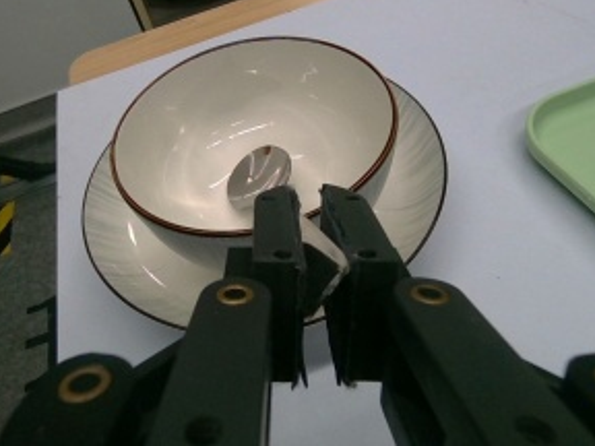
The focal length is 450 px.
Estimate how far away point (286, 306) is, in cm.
7.8
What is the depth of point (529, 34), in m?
0.296
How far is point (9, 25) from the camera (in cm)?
117.0
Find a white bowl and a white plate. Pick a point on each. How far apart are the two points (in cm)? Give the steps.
White bowl: pixel (288, 93), depth ≈ 21.4 cm
White plate: pixel (158, 281), depth ≈ 20.2 cm
Gap across the image ≈ 10.6 cm
Depth gap = 21.4 − 20.2 = 1.2 cm
Total distance = √(gap across the image² + depth gap²) = √(10.6² + 1.2²) = 10.7 cm
